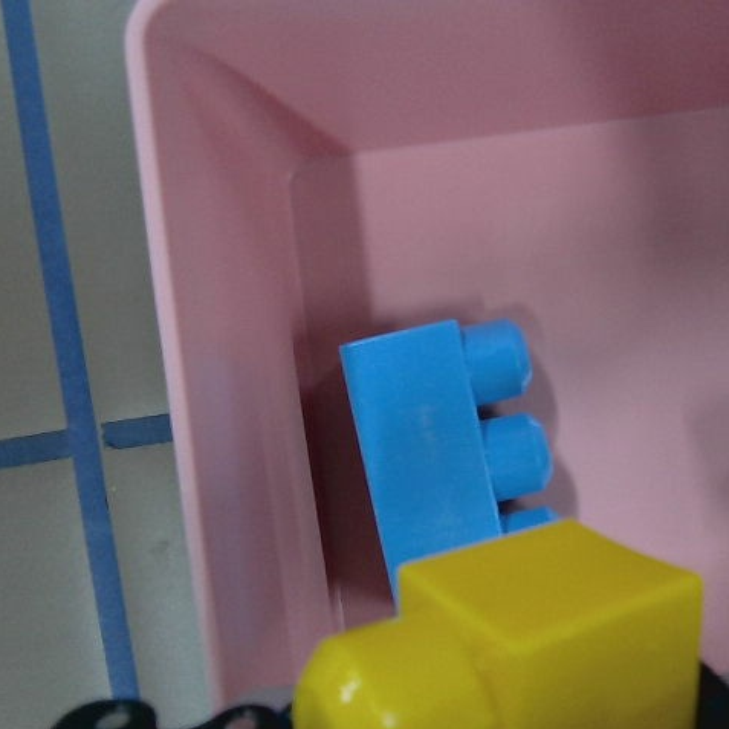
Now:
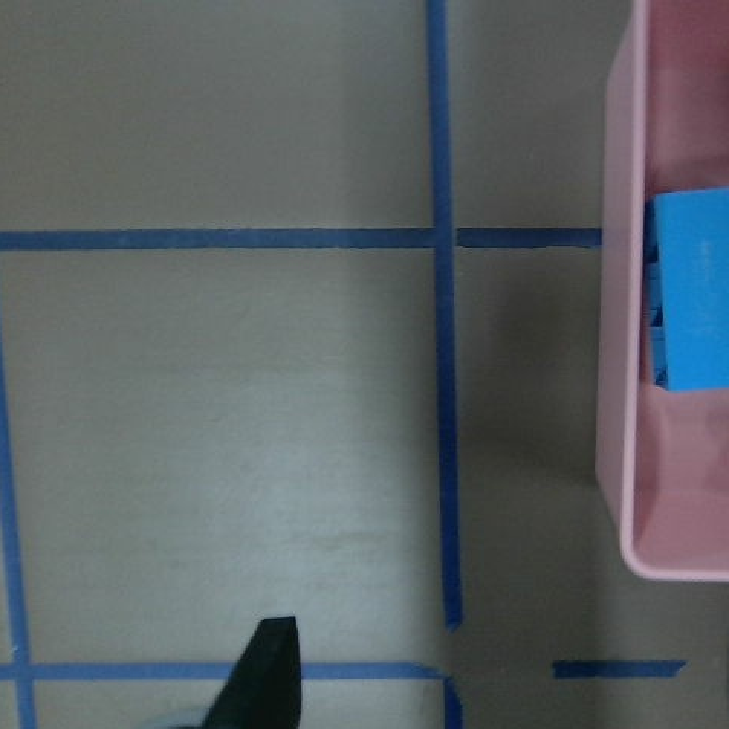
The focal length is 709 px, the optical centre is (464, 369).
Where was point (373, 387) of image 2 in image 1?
[12, 671]
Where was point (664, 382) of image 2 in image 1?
hidden
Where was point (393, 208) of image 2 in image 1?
[5, 410]
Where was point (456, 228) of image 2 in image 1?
[100, 424]
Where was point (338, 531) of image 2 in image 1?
out of view
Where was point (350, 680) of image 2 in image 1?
out of view
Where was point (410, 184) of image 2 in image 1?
[24, 373]
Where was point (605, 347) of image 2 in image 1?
[314, 579]
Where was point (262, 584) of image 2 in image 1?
out of view
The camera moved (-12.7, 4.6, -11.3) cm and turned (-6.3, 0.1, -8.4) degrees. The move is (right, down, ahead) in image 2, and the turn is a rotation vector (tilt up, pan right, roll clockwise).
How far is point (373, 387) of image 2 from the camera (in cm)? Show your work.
Match in image 1: (12, 671)
Lens distortion: small
Without the rotation = (12, 671) rotated by (6.3, -0.1, 8.4) degrees = (-7, 517)
Parallax in x = -7 - 373 = -380 px
Pixels from centre = -7 - 464 = -471 px
Depth = (focal length * move right - pixels from centre * move ahead) / parallax = (709 * (-12.7) - (-471) * (-11.3)) / (-380) = (-9004.3 - 5322.3) / (-380) = -14326.6 / (-380) = 37.7 cm
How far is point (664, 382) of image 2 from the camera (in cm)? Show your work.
Match in image 1: hidden, so can't triangulate
Estimated depth ≈ 35.7 cm
